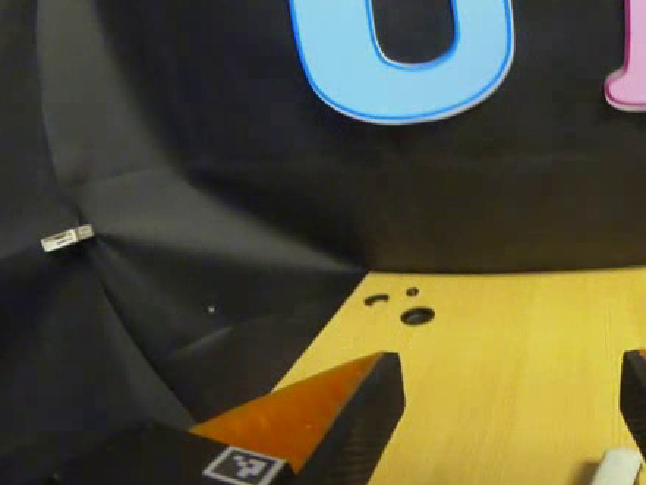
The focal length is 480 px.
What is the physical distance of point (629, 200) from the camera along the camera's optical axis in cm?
51.2

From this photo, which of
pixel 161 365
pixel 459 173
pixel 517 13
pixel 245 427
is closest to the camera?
pixel 245 427

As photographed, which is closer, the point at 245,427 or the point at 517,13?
the point at 245,427

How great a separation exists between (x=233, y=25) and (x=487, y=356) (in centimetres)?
61.2

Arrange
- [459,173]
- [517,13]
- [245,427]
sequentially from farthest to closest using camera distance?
1. [459,173]
2. [517,13]
3. [245,427]

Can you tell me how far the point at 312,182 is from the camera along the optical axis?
0.69 meters

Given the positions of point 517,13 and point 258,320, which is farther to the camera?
point 258,320

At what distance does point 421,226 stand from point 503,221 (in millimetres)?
121

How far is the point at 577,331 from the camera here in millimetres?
543

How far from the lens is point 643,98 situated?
424mm

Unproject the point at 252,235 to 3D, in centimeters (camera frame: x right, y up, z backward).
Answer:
(-12.0, 1.0, -79.7)

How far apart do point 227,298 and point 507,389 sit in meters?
0.56

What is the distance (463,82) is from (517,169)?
0.15 meters

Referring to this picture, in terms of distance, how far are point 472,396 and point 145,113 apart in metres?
0.69

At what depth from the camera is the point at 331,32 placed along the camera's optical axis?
21.44 inches

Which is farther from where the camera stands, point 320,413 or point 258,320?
point 258,320

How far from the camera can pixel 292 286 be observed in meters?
0.84

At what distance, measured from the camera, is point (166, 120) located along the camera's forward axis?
0.75m

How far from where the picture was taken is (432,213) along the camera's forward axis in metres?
0.65

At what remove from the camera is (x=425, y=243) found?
0.69 meters

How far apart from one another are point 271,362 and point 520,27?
0.82m

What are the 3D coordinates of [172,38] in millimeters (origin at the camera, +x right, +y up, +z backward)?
(-266, 332, -660)

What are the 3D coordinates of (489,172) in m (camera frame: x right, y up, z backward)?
(0.216, 0.103, -0.575)
